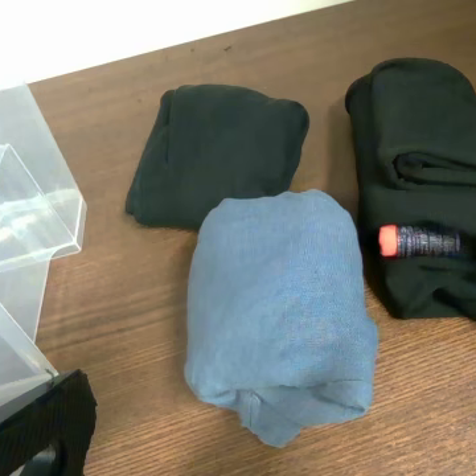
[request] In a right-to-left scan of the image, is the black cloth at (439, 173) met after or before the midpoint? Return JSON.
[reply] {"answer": "before"}
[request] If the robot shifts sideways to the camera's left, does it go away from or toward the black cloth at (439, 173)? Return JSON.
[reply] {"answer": "away from"}
